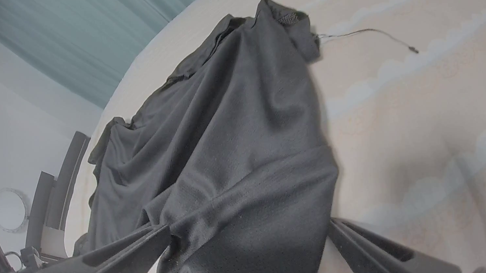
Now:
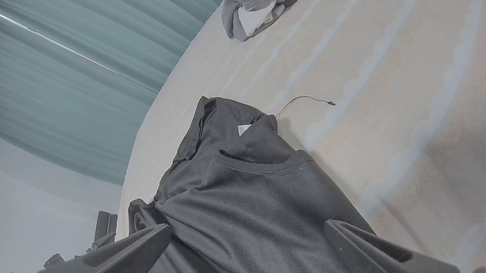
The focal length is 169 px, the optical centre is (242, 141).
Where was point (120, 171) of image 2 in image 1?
[107, 94]
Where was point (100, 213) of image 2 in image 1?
[77, 133]
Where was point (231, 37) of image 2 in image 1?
out of view
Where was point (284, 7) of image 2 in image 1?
out of view
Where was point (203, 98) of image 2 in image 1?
[229, 16]
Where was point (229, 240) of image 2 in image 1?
[219, 187]
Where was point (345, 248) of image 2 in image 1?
on the gripper
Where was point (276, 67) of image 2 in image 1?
[339, 0]
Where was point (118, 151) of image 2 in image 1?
[112, 74]
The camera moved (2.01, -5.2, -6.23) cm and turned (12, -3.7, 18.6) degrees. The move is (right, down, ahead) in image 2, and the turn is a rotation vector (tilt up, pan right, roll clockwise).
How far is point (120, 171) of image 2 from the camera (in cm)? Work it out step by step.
Same point in image 1: (107, 94)
Lens distortion: too large to triangulate
Depth: about 201.7 cm
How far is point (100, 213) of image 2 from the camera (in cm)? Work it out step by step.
Same point in image 1: (77, 133)
Lens distortion: too large to triangulate
Depth: about 172.2 cm
